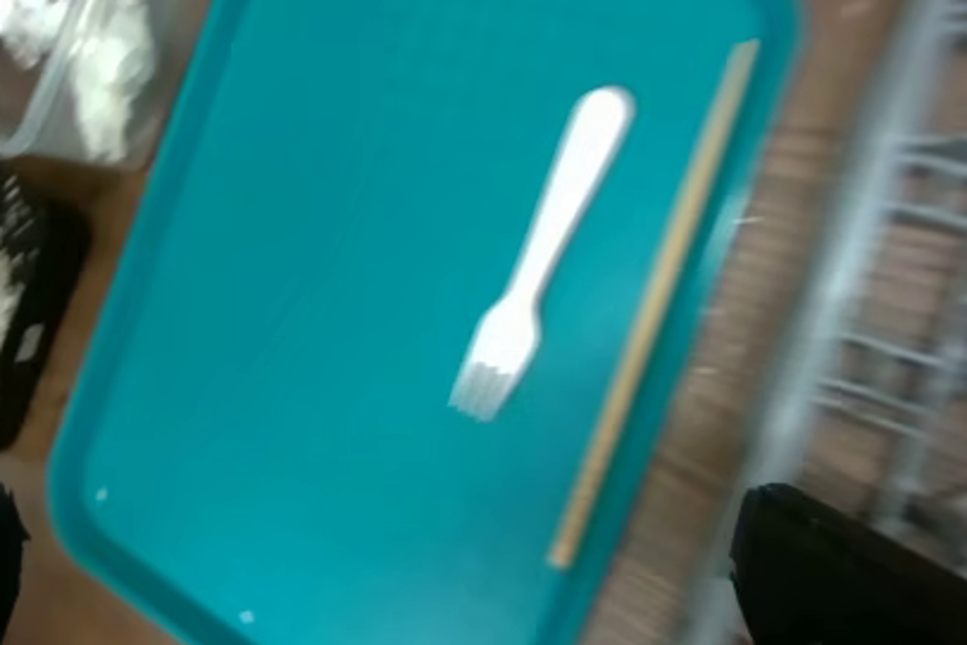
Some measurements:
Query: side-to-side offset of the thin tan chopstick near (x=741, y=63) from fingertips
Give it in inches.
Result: right 6.1
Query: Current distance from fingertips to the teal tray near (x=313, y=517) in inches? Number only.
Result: 12.5
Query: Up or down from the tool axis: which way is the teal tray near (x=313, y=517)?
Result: down
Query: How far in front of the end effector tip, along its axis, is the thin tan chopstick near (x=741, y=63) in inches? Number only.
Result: 10.4
